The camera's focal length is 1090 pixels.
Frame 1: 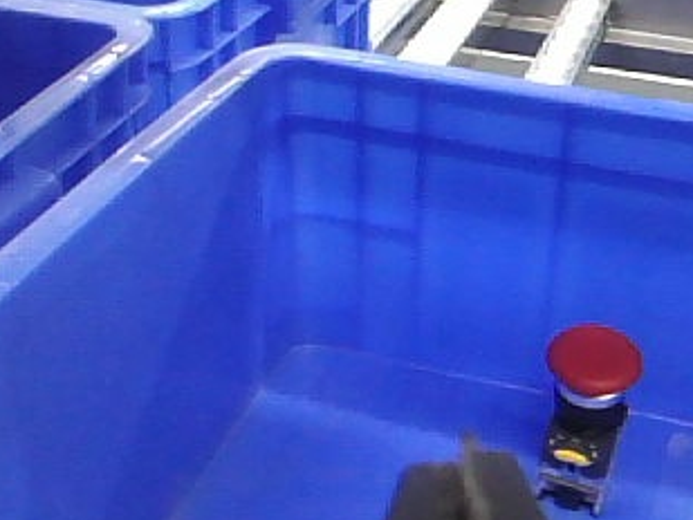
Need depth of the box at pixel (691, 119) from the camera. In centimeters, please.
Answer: 40.5 cm
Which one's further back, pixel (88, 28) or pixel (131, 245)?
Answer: Pixel (88, 28)
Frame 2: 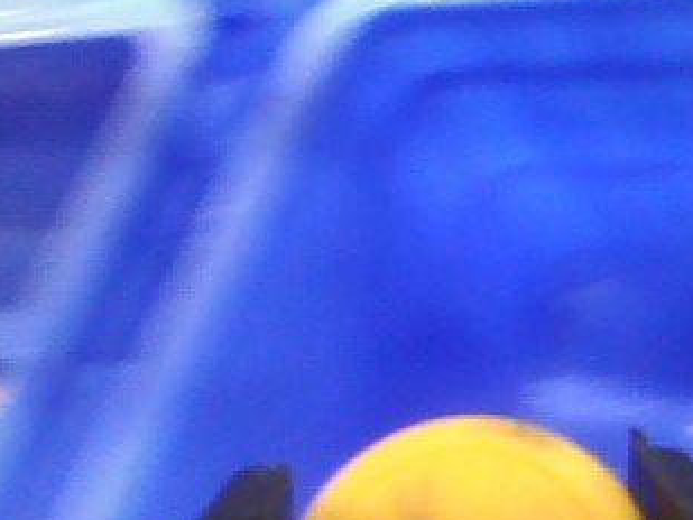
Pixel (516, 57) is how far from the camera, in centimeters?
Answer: 25.9 cm
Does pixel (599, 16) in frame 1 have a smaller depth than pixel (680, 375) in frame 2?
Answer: No
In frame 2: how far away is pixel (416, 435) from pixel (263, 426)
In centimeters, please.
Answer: 18.6 cm
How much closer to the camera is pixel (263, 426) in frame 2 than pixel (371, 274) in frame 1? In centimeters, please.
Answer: 21.4 cm
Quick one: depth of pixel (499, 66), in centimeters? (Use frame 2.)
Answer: 26.4 cm
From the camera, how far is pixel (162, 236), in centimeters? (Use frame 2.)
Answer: 29.7 cm
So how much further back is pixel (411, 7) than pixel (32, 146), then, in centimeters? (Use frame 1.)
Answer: 65.8 cm
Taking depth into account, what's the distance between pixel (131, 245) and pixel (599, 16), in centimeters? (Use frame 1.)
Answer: 78.8 cm
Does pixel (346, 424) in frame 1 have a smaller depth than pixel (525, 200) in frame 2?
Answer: No
